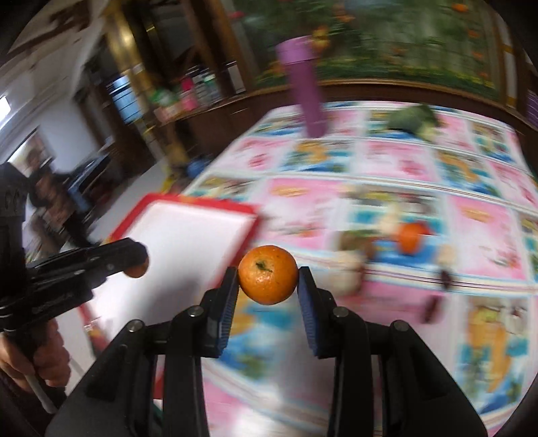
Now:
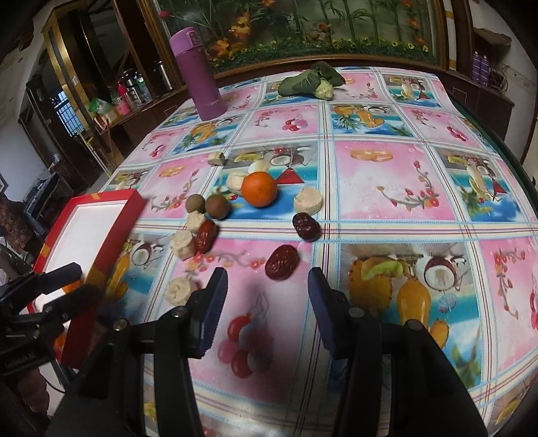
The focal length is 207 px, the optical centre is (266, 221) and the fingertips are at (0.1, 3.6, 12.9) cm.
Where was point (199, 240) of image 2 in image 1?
[360, 282]
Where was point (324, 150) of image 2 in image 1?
[445, 204]
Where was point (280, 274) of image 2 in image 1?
[431, 319]
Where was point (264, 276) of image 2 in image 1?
[418, 319]
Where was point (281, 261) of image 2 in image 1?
[432, 307]
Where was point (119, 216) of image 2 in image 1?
[238, 233]
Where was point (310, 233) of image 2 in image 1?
[449, 285]
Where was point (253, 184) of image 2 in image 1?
[412, 234]
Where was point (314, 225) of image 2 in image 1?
[452, 278]
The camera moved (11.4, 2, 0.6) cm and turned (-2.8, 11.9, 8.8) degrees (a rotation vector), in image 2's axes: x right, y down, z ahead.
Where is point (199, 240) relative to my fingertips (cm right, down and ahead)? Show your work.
Match in image 1: (360, 282)
Lens distortion: too large to triangulate
Estimated depth ≈ 17.8 cm
Right of the camera ≈ -6.0 cm
Down from the camera ≈ 1.7 cm
Offset = (right, down, depth) - fingertips = (-6.0, 1.7, 17.8) - (0.1, 3.6, 12.9) = (-6.1, -1.9, 4.9) cm
Between the fingers? no
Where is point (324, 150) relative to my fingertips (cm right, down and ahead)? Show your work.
Match in image 1: (445, 204)
Lens distortion: too large to triangulate
Estimated depth ≈ 23.6 cm
Right of the camera ≈ 7.2 cm
Down from the camera ≈ -8.7 cm
Offset = (right, down, depth) - fingertips = (7.2, -8.7, 23.6) - (0.1, 3.6, 12.9) = (7.1, -12.3, 10.7) cm
Between the fingers? no
